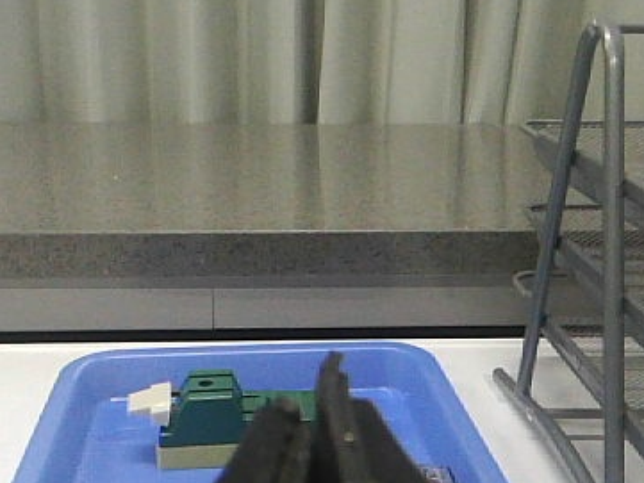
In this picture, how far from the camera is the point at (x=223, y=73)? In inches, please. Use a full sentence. The range from the camera to the point at (x=223, y=73) is 53.4 inches.
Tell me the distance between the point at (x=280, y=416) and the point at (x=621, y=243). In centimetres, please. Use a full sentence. A string stretched from the point at (x=280, y=416) to the point at (x=621, y=243) would measure 36.5 centimetres.
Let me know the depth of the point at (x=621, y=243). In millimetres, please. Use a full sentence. Relative to the camera, the point at (x=621, y=243) sits at a depth of 442 millimetres.
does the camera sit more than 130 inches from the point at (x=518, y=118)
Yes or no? No
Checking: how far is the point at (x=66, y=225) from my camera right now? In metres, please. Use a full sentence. From the viewpoint of this photo, the point at (x=66, y=225) is 0.734 metres away.
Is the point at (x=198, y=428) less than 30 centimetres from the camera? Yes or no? No
